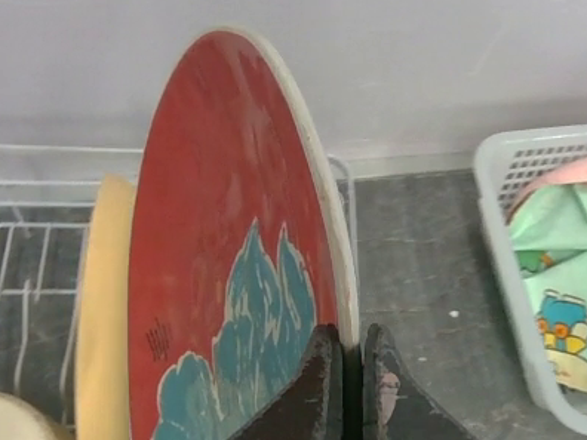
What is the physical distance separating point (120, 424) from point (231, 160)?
0.743ft

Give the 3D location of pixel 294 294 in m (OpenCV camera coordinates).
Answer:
(0.001, 0.019, 0.161)

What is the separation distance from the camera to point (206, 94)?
0.206 m

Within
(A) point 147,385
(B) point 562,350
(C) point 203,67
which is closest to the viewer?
(C) point 203,67

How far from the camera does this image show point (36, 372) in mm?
529

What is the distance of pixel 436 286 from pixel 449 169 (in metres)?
0.137

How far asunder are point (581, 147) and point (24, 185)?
0.504 metres

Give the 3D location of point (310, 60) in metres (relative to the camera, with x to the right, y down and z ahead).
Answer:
(0.015, -0.130, 0.534)

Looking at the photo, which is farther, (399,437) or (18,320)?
(18,320)

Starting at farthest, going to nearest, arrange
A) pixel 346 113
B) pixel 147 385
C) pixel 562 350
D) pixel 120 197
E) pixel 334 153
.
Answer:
1. pixel 334 153
2. pixel 346 113
3. pixel 562 350
4. pixel 120 197
5. pixel 147 385

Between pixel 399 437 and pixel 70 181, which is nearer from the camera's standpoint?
pixel 399 437

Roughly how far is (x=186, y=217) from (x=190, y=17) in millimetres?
288

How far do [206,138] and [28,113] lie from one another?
0.388 m

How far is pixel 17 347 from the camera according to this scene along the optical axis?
1.768ft

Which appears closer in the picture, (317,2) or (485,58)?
(317,2)

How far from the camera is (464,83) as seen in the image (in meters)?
0.586

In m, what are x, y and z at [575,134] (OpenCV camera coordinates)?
(0.254, -0.078, 0.557)

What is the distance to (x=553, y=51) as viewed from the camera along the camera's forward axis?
56.0cm

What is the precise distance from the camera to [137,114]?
0.566 meters

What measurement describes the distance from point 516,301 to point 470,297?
0.366 feet

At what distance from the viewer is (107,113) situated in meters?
0.559

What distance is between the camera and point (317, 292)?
145mm

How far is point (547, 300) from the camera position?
0.558m
